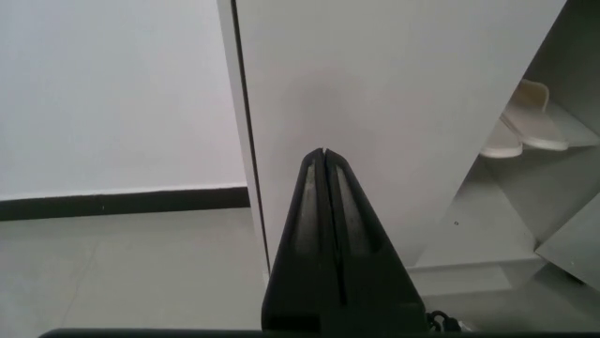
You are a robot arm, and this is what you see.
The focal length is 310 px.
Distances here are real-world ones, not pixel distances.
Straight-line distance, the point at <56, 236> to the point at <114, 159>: 242mm.
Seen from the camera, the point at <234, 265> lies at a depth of 625mm.
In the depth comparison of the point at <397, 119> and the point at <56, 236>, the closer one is the point at <397, 119>.
